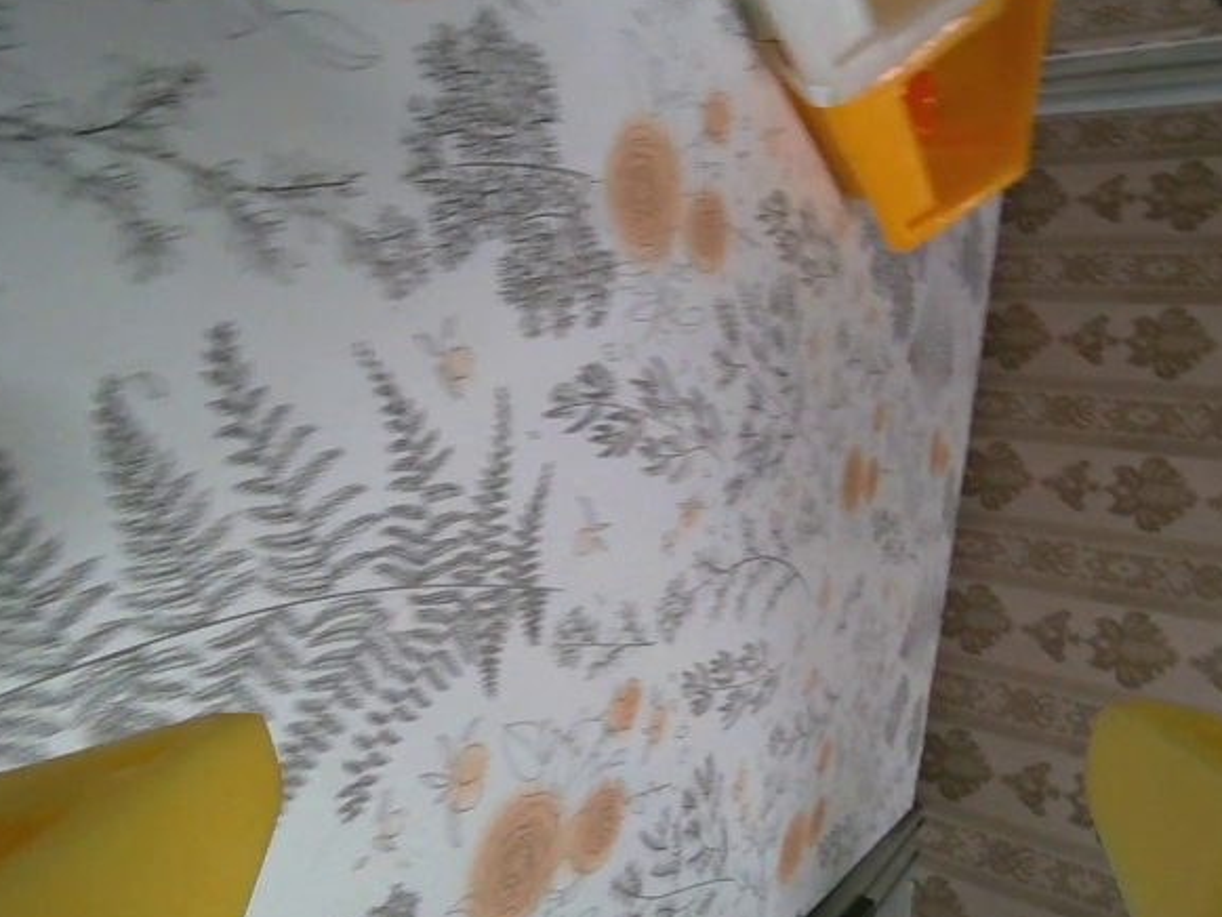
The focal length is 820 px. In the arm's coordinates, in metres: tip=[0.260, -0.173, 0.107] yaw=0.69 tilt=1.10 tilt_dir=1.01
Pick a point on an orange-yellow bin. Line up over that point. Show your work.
Orange-yellow bin: at (964, 169)
Where the gripper would land: (198, 612)
Error right in the image ≈ 0.344 m
Error up in the image ≈ 0.113 m
Image right, in the arm's axes = (cos(yaw), sin(yaw)) = (cos(0.69), sin(0.69)) = (0.771, 0.637)
Image up, in the arm's axes = (-sin(yaw), cos(yaw)) = (-0.637, 0.771)
Move = error right × image right + error up × image up = 0.344 × (0.771, 0.637) + 0.113 × (-0.637, 0.771) = (0.193, 0.306) m
New position = tip + move = (0.260, -0.173) + (0.193, 0.306) = (0.453, 0.133) m
Length of the move = √(0.193² + 0.306²) = 0.362 m
Already lined up (within 0.02 m)? 0.362 ≥ 0.02, so no
